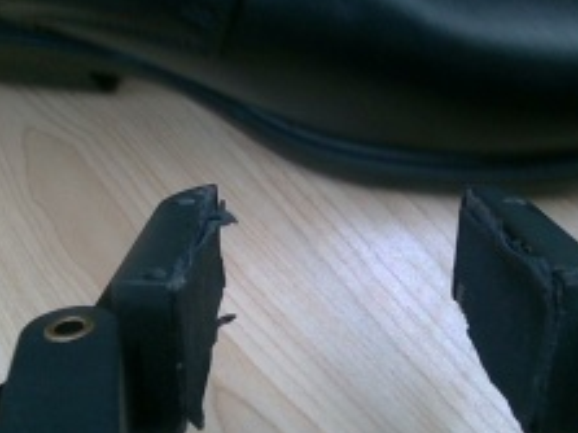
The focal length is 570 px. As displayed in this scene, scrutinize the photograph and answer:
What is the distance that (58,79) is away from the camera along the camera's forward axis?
221mm

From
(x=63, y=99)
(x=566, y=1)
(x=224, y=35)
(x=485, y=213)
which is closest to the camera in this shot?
(x=485, y=213)

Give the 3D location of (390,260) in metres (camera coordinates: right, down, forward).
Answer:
(0.030, 0.013, 0.168)

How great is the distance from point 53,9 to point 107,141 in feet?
0.165

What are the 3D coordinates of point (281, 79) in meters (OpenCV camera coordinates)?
(-0.002, -0.040, 0.162)

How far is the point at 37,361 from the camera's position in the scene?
0.063 meters

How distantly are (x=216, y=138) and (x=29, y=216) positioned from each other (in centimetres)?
7.1

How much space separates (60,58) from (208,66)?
69 mm

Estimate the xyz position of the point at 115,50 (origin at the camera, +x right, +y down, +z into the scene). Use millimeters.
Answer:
(-58, -56, 187)

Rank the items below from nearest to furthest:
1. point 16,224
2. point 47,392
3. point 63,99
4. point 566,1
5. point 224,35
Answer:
1. point 47,392
2. point 566,1
3. point 224,35
4. point 16,224
5. point 63,99

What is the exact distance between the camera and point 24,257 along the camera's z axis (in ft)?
0.630

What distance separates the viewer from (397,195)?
0.177 meters

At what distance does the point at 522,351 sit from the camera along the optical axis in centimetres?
7.7

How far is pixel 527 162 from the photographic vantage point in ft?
0.530

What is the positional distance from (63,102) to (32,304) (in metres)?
0.082

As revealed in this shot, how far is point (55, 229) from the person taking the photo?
19.5 cm

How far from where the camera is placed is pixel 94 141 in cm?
20.9

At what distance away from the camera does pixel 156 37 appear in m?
0.169

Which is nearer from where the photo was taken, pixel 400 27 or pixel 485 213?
pixel 485 213

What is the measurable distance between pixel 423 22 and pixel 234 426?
0.117 meters

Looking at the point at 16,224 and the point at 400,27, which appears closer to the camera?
the point at 400,27

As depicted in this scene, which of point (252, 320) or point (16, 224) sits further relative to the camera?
point (16, 224)
